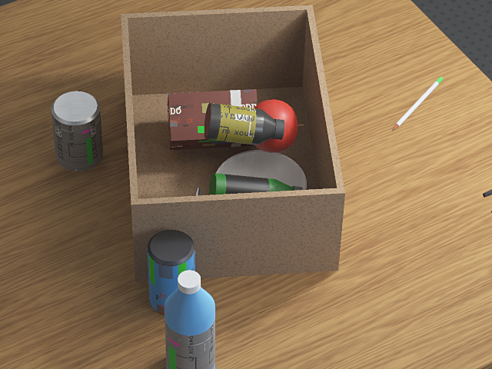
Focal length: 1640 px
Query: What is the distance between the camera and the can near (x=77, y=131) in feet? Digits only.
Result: 8.1
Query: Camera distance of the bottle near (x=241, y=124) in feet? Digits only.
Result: 7.8
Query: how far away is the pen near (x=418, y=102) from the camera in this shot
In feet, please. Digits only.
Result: 8.7
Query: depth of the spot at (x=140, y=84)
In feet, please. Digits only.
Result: 8.7
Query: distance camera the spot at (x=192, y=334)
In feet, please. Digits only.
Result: 7.2
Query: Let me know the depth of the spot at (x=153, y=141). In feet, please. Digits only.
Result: 8.5
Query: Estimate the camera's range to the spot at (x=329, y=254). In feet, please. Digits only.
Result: 7.8
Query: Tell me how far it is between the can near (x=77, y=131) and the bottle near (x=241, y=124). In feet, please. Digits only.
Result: 0.9
